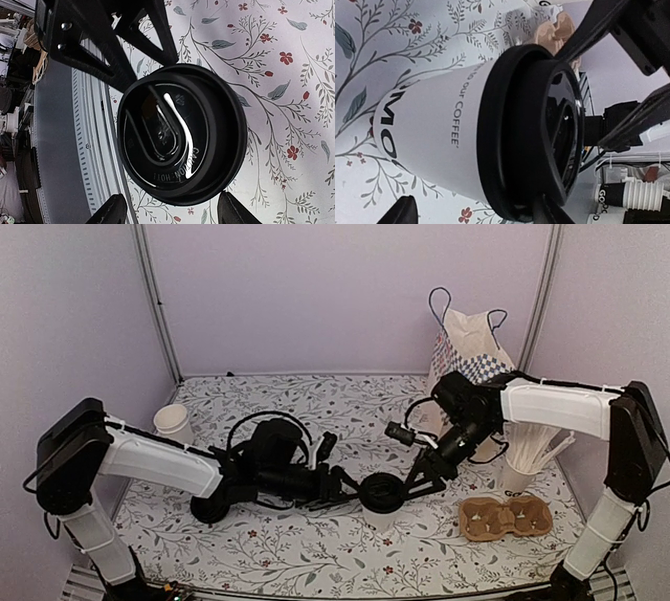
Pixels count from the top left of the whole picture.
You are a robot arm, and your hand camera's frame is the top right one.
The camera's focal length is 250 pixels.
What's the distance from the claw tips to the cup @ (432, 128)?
Approx. 4.1 centimetres
